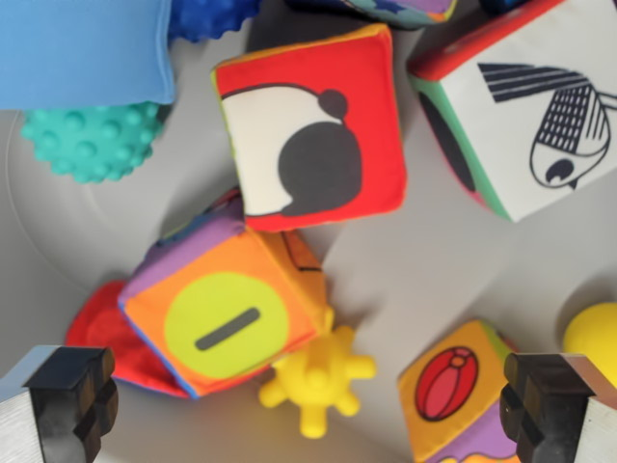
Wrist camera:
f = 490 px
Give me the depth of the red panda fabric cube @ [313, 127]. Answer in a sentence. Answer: The range from the camera to the red panda fabric cube @ [313, 127] is 21.6 centimetres.
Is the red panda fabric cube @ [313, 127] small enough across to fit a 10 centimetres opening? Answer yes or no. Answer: yes
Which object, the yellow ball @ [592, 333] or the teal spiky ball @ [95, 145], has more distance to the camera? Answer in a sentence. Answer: In terms of distance to the camera, between the yellow ball @ [592, 333] and the teal spiky ball @ [95, 145] the larger belongs to the yellow ball.
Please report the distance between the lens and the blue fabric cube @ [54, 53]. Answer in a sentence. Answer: The camera is separated from the blue fabric cube @ [54, 53] by 19.2 centimetres.
